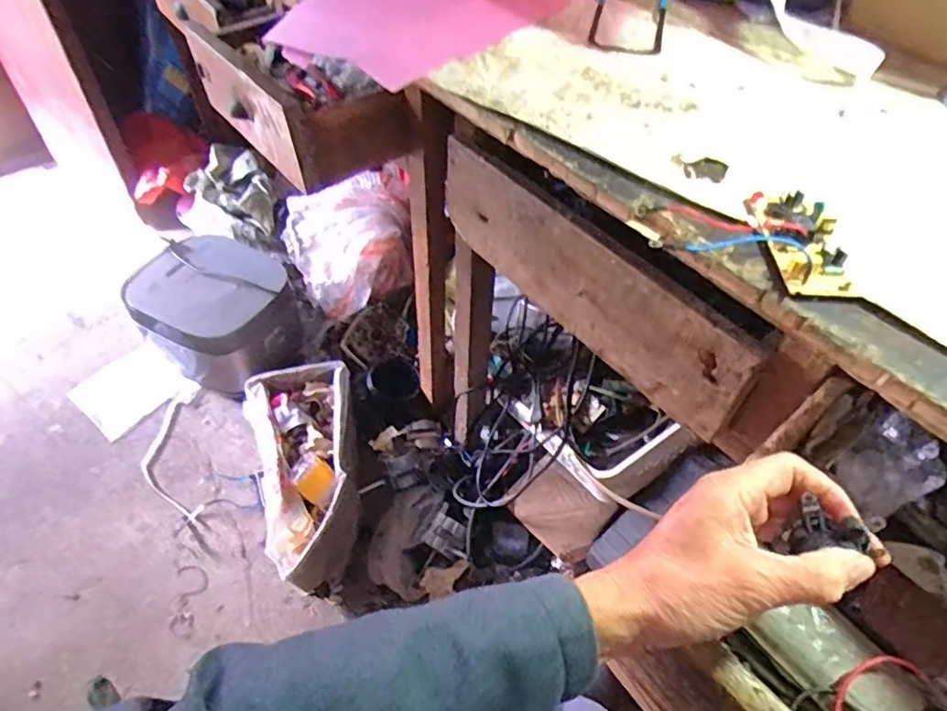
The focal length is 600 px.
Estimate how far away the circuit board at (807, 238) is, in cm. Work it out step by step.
Edge pixels: (743, 201), (857, 296)
Real size ≈ 10.6 cm
Size in the image = √((857 - 743)² + (296 - 201)²) = 148 px
Depth = focal length · real size / size in the image = 600 · 10.6 / 148 = 43.0 cm
